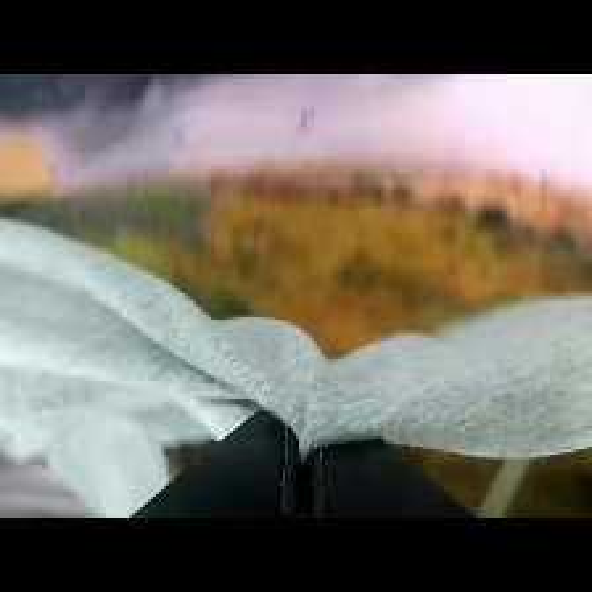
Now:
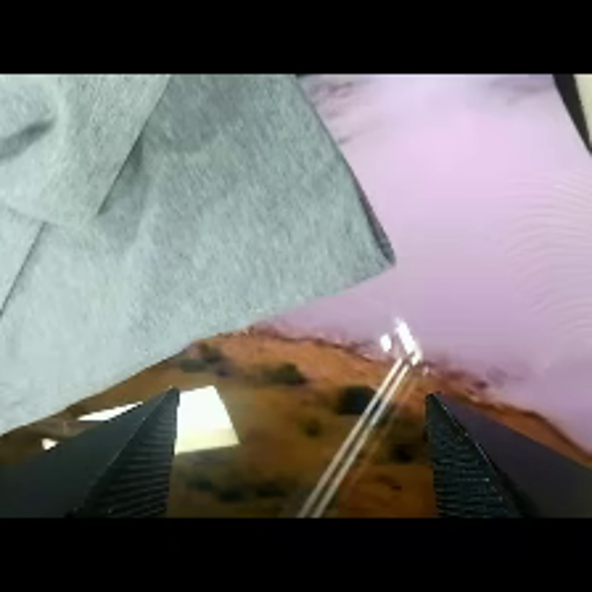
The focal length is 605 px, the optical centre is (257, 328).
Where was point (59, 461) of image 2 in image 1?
on the gripper
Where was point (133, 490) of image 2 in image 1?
on the gripper
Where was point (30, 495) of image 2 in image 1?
on the gripper
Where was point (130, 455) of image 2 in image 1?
on the gripper
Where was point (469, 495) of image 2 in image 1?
on the gripper
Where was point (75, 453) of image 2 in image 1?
on the gripper
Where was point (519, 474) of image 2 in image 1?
on the gripper
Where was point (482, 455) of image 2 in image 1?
on the gripper
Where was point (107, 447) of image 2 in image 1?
on the gripper
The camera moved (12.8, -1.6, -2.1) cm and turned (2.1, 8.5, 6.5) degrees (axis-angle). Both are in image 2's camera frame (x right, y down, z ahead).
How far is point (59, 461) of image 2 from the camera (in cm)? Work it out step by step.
Match in image 1: it moves with the camera, so can't triangulate
Depth by eye ≈ 12.5 cm
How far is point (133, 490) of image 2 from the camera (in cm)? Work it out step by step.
Match in image 1: it moves with the camera, so can't triangulate
Depth by eye ≈ 15.1 cm
